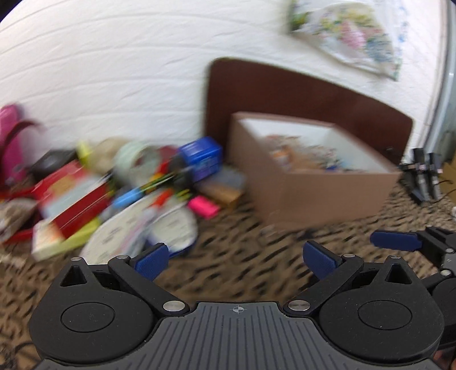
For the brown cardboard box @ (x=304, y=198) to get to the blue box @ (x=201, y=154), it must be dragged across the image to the left.
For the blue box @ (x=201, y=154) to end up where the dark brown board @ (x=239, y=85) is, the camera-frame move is 7 cm to the right, 18 cm up and 8 cm forward.
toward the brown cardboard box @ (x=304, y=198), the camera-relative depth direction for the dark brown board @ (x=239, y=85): closer
